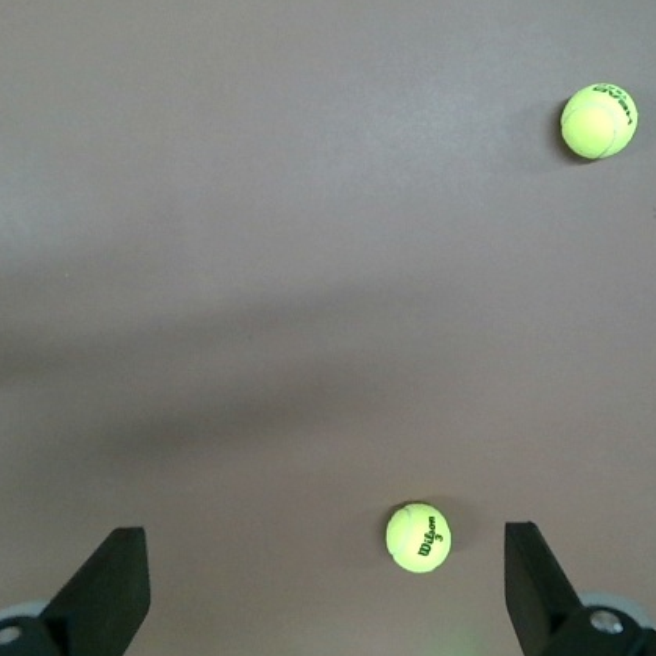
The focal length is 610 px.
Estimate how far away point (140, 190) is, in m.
0.609
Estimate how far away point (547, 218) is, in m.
0.612
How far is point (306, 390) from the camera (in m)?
0.647
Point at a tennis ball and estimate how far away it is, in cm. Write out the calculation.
Pixel: (601, 113)
Endpoints: (561, 121), (636, 121)
Size in pixels = 636 − 561 = 75 px
True size ≈ 6.5 cm
Distance from the camera = focal length × true size / size in pixels = 610 × 6.5 / 75 = 52.9 cm
